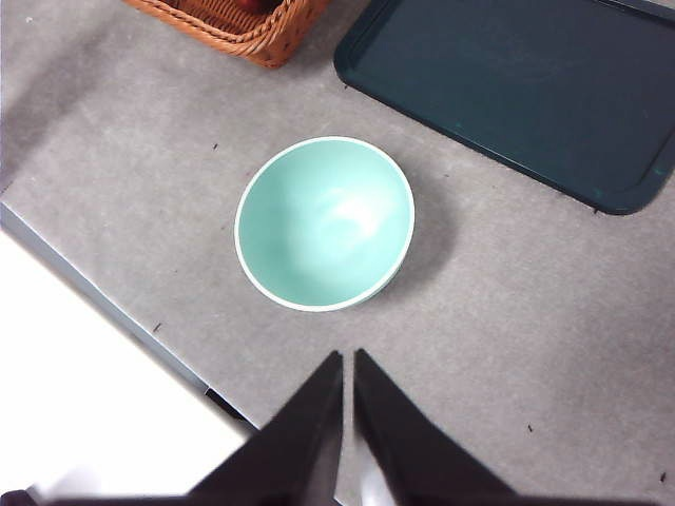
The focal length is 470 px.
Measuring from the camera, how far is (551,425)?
29.2 cm

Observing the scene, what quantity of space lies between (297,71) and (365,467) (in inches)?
14.88

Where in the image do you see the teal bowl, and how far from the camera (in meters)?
[324, 221], 0.363 meters

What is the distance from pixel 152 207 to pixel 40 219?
4.39 inches

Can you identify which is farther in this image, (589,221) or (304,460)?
(589,221)

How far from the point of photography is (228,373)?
1.137 ft

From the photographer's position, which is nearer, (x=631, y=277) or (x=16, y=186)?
(x=631, y=277)

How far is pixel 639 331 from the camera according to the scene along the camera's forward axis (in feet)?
0.973

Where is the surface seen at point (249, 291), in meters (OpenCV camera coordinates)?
(-0.074, 0.031, 0.364)

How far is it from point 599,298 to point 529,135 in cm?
12.5

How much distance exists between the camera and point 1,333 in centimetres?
40.0

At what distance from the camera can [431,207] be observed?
352 millimetres

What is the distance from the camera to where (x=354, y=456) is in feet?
1.021

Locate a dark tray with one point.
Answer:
[528, 85]

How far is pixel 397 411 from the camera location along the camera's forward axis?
8.8cm

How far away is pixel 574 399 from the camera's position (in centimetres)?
29.3

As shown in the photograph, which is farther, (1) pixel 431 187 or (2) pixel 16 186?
(2) pixel 16 186

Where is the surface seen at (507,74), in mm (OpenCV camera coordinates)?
(124, -136, 367)

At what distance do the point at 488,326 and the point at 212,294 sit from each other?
20.6cm
